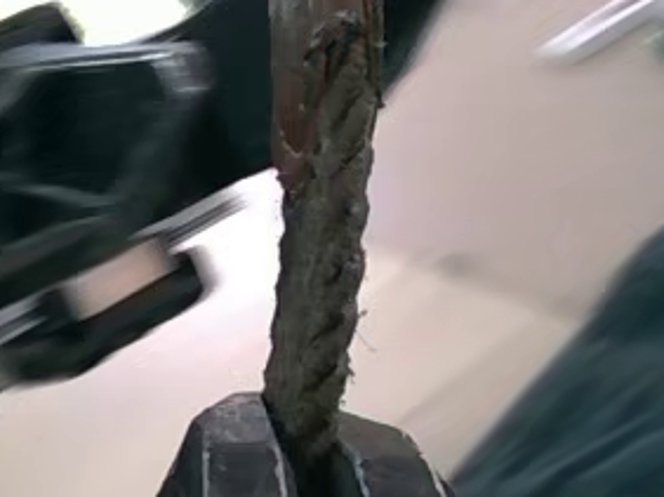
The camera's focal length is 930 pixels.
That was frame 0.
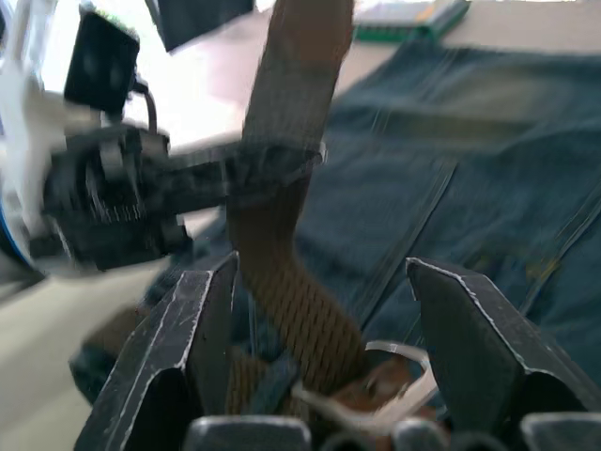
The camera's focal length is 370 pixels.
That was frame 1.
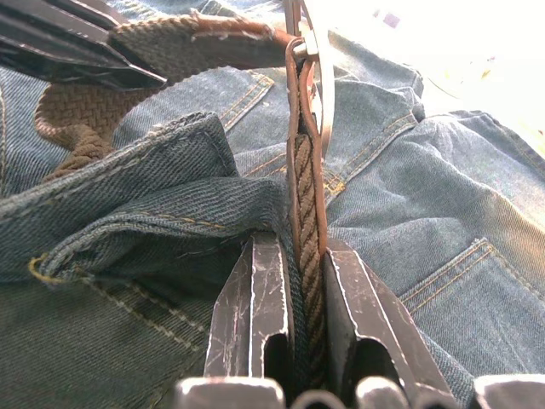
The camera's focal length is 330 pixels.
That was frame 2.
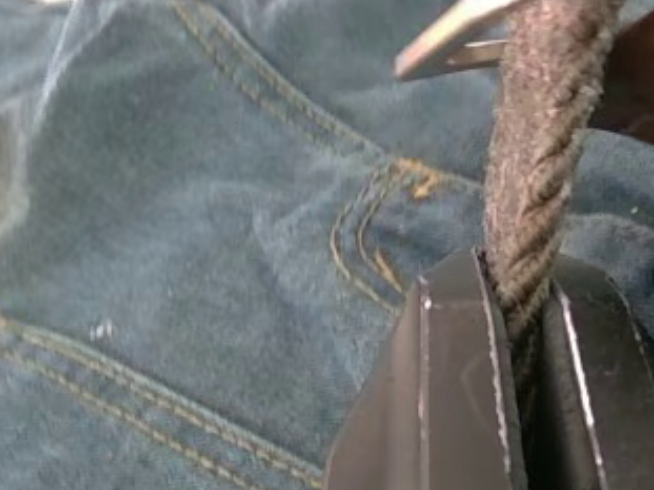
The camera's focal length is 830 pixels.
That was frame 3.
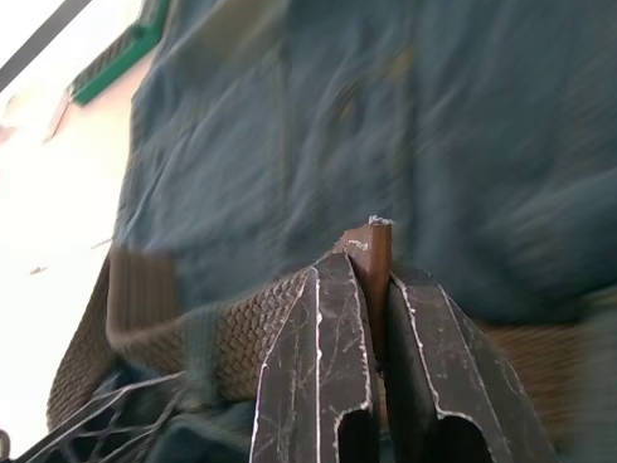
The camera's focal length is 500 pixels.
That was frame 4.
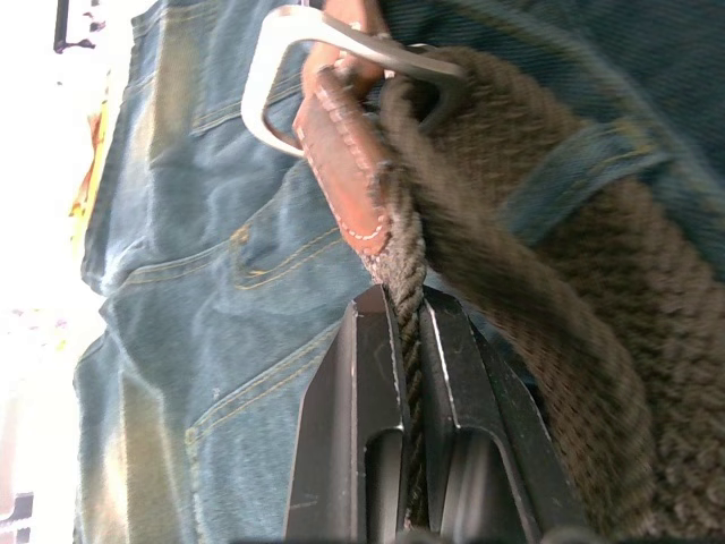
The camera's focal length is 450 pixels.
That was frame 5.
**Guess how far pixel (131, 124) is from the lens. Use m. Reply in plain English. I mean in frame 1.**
That's 0.149 m.

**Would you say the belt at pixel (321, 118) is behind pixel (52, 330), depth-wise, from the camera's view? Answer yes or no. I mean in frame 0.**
No

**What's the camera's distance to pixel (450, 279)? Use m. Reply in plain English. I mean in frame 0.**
Approximately 0.457 m.

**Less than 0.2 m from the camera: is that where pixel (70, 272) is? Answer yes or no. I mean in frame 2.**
Yes

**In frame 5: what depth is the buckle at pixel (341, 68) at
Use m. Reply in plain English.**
Estimated at 0.102 m.

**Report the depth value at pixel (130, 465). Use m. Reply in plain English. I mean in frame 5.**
It's roughly 0.265 m from the lens.

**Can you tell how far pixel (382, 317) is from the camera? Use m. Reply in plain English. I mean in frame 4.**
Maybe 0.083 m.

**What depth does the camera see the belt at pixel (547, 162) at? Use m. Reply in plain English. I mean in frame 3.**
Somewhere near 0.073 m.

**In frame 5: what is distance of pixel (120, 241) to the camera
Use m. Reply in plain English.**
It's about 0.378 m away.

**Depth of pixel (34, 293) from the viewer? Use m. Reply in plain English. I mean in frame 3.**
Depth: 0.221 m.

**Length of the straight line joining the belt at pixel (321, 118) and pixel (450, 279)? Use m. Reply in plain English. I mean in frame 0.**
It comes to 0.382 m.

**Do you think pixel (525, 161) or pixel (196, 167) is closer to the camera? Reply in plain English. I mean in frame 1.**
Pixel (196, 167), I think.

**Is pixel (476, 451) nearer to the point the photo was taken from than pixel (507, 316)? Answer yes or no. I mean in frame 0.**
Yes

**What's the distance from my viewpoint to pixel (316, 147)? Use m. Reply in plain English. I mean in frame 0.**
Estimated at 0.081 m.

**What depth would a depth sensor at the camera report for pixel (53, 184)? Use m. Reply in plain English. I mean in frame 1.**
I'd estimate 0.146 m.

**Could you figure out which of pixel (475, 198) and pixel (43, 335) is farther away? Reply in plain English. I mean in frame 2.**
That would be pixel (475, 198).

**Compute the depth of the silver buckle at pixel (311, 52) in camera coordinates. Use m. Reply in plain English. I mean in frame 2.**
The depth is 0.087 m.

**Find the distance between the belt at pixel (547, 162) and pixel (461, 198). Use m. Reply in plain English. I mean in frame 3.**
0.116 m or so.

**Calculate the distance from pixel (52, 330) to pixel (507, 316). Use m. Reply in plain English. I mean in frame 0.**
Around 0.294 m, point to point.

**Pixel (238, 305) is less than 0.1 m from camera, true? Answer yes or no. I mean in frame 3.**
No

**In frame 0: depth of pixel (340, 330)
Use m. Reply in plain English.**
It's 0.082 m away.

